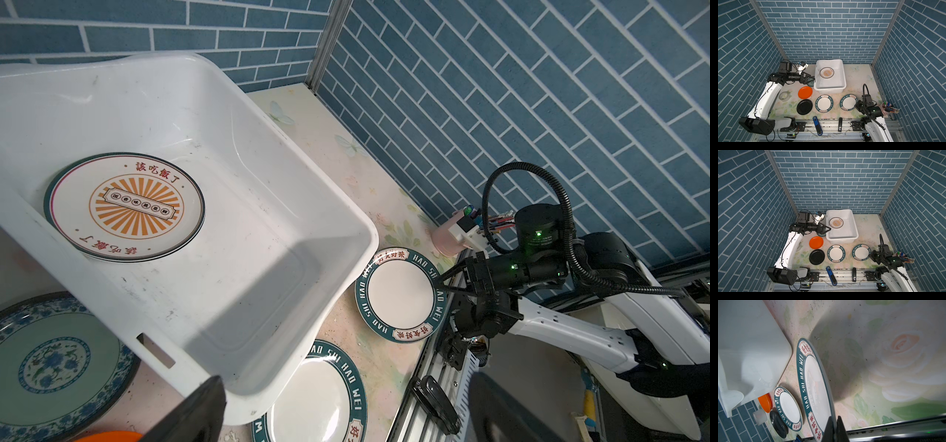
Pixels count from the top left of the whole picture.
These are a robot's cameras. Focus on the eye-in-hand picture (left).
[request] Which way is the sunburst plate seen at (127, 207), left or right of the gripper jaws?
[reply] left
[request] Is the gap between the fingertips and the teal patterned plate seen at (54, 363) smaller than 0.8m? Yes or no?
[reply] yes
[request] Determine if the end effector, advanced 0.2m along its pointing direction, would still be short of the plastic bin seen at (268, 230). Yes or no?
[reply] yes
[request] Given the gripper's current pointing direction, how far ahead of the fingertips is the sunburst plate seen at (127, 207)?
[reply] 0.288m
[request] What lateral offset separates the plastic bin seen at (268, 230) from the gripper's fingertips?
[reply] left by 0.142m
